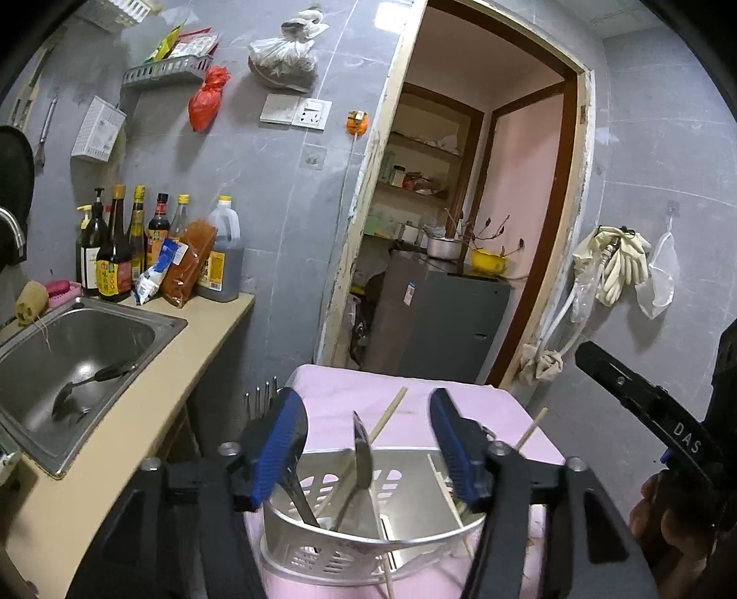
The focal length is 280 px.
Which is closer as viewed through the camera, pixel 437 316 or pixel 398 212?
pixel 437 316

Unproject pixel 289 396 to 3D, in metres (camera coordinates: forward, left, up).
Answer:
(0.110, 0.031, -0.031)

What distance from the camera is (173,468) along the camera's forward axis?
2.69 inches

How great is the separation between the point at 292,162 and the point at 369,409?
23.53 inches

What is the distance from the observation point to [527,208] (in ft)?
3.996

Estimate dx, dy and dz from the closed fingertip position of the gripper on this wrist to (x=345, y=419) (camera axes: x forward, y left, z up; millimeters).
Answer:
(245, 26, -101)

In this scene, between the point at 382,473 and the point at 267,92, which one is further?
the point at 267,92

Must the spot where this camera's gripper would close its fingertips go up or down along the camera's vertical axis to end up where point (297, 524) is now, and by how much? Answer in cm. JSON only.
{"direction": "down", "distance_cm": 7.1}

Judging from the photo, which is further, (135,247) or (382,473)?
(135,247)

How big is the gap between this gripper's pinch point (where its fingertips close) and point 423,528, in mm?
162

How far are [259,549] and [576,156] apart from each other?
1.291m

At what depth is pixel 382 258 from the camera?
2.026 meters

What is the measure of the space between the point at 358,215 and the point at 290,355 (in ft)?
1.445

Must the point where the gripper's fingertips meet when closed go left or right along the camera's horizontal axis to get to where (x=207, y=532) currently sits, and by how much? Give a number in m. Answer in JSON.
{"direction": "left", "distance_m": 0.036}

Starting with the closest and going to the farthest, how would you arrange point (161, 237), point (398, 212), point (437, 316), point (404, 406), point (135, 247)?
point (404, 406) < point (135, 247) < point (161, 237) < point (437, 316) < point (398, 212)

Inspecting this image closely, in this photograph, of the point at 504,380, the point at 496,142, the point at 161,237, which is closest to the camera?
the point at 161,237

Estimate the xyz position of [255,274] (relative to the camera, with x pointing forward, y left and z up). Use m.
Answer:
(0.713, 0.289, 0.124)

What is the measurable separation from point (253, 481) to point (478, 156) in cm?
223.2

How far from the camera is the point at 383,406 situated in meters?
0.423

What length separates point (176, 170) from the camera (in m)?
0.565

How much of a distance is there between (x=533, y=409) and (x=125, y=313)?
1.358 meters

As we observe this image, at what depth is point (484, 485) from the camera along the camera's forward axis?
2.58 inches

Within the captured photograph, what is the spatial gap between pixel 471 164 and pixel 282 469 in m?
2.199

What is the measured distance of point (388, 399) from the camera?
444 millimetres

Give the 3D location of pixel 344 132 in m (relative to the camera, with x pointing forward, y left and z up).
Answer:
(0.602, 0.050, 0.476)

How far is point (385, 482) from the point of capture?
207 mm

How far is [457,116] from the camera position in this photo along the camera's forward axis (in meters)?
1.661
